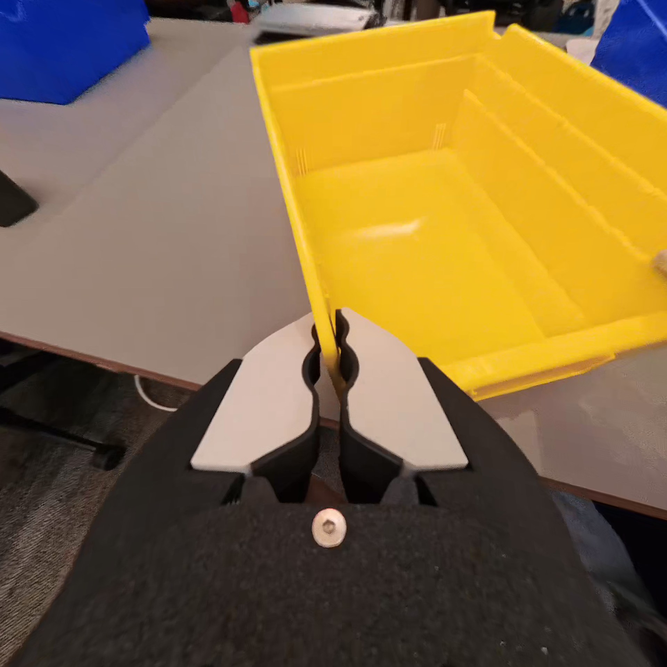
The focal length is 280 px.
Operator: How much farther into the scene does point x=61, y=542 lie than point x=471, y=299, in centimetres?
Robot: 48.4 cm
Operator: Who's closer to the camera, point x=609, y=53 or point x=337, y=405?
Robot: Point x=337, y=405
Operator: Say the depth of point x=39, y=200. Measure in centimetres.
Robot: 33.1 cm
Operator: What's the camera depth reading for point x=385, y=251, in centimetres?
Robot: 25.3 cm
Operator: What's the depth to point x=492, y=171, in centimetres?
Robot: 26.7 cm
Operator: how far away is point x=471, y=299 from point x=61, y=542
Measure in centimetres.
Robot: 109.3 cm
